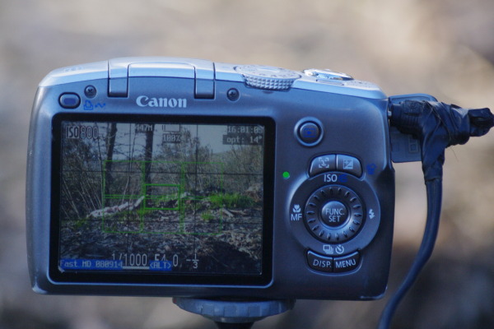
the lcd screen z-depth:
30.2 cm
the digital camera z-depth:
30.2 cm
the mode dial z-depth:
30.6 cm
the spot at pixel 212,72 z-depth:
30.5 cm
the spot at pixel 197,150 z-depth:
30.2 cm
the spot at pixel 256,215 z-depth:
30.3 cm
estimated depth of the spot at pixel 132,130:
30.0 cm
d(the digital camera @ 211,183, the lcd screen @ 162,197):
1.5 cm
